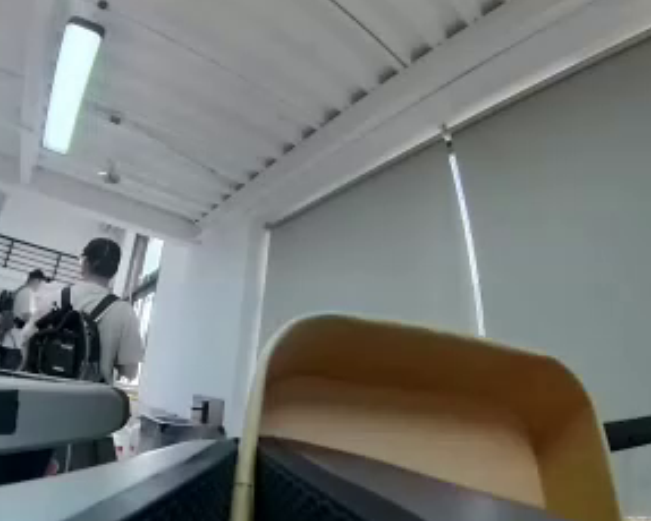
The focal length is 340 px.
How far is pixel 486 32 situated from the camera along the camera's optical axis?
5.072 feet

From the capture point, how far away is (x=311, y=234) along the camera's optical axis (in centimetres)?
261.5

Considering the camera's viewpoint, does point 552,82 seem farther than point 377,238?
No

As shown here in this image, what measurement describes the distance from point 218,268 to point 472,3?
9.018 feet

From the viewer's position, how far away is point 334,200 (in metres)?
2.527

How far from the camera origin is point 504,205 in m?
1.621

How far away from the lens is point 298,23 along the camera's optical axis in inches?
63.09

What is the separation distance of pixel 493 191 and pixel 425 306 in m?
0.675

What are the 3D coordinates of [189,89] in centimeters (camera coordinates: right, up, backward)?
(-82.5, 110.4, -193.3)

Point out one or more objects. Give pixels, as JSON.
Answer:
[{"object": "backpack", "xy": [69, 329]}]

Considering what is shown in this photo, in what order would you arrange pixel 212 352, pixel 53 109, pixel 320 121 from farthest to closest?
pixel 212 352, pixel 320 121, pixel 53 109

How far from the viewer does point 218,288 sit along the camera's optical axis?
9.792 ft

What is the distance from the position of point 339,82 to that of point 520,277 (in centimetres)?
147.6

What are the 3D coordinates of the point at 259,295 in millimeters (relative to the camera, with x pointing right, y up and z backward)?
(-539, -292, -2789)

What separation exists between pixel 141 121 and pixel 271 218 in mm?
1301

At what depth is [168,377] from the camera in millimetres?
3257

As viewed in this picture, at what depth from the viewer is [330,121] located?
2.290 metres

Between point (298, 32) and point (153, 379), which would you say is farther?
point (153, 379)
